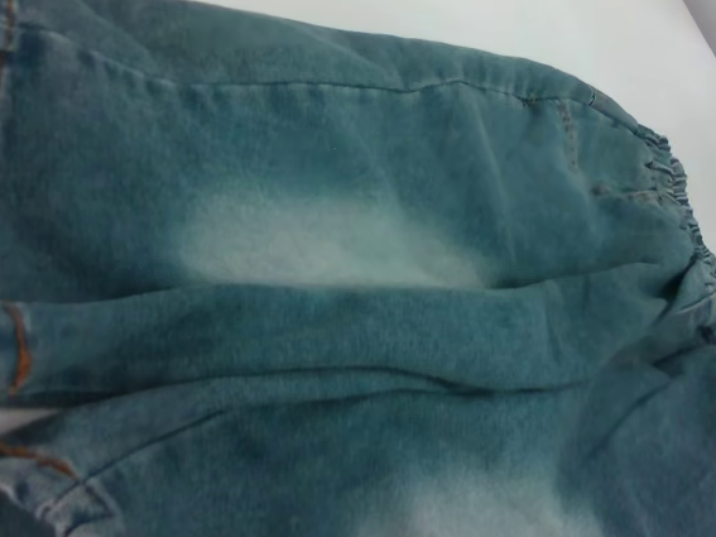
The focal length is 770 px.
Operator: Work out how far the shorts seen at column 330, row 345 is from the camera's viewpoint.
A) 52 centimeters
B) 27 centimeters
Robot: B
Operator: the spot at column 560, row 394 further than 80 centimeters from cam
A) Yes
B) No
Robot: B
Operator: How far into the scene is the spot at column 536, row 201, counting from the camera?
A) 69 centimeters
B) 42 centimeters
C) 26 centimeters
D) 16 centimeters
Robot: B
Operator: Tell me the distance between the spot at column 536, row 201 and the shorts seen at column 330, row 345.
A) 13 centimeters
B) 20 centimeters
Robot: B
